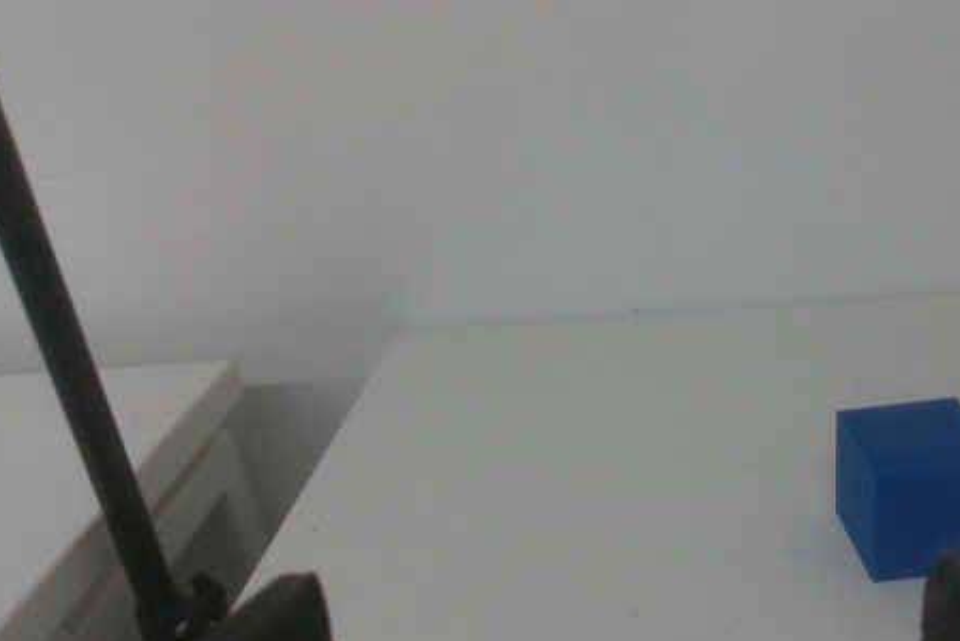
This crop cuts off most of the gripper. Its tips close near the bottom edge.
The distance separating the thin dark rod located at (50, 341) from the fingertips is 40 cm.
